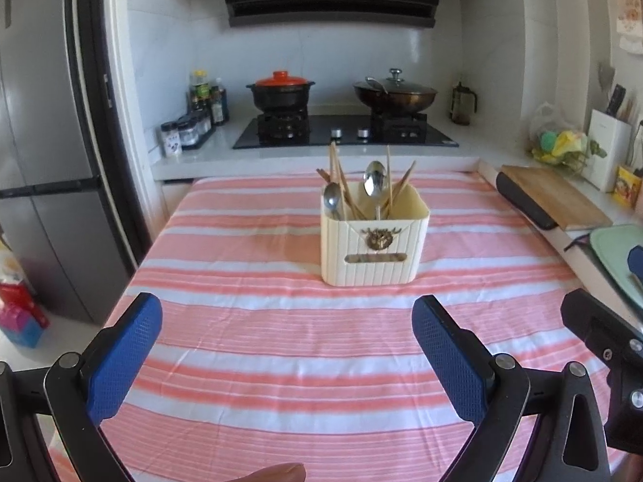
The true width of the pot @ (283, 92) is 19.7 cm.
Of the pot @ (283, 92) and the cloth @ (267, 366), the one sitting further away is the pot.
